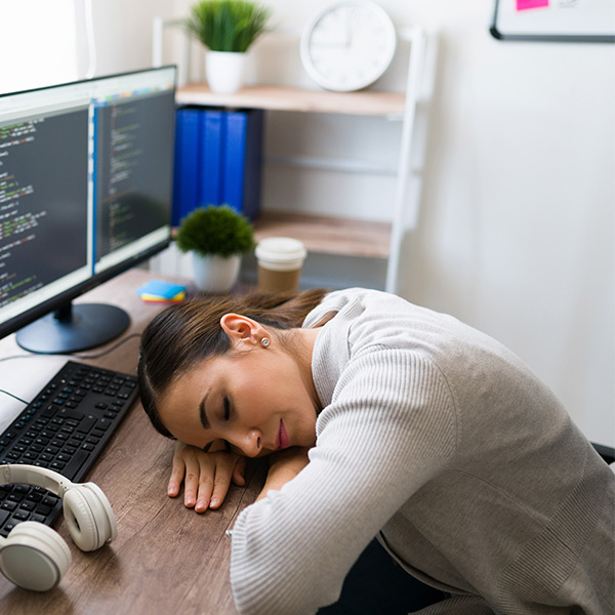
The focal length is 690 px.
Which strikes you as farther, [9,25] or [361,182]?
[361,182]

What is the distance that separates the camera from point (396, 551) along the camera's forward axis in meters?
0.96

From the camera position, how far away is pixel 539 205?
7.15 feet

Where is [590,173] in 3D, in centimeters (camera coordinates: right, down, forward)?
(87, -41, 212)

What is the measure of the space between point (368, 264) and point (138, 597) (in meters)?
1.70

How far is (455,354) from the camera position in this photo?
0.84 metres

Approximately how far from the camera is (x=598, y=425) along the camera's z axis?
230 cm

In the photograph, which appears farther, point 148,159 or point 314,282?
point 314,282

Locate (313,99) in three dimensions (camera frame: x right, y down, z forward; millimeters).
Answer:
(16, -578, 1920)

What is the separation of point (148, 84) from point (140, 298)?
463mm

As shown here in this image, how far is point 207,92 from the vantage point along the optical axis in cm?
199

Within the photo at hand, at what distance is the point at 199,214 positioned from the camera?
1.53m

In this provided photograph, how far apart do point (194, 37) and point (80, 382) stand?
140 centimetres

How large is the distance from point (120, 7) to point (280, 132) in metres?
0.61

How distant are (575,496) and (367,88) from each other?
1.49 metres

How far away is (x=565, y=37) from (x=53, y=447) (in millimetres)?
1793

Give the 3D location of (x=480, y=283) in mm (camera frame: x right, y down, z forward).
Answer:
(574, -80, 2293)

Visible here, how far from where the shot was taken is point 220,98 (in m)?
1.92

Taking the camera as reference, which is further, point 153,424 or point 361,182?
point 361,182

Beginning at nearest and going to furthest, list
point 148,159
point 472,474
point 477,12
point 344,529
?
point 344,529 < point 472,474 < point 148,159 < point 477,12

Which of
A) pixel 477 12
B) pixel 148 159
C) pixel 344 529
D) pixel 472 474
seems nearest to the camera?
pixel 344 529

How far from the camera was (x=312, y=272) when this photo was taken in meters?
2.38

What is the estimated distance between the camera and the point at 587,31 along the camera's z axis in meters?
1.98
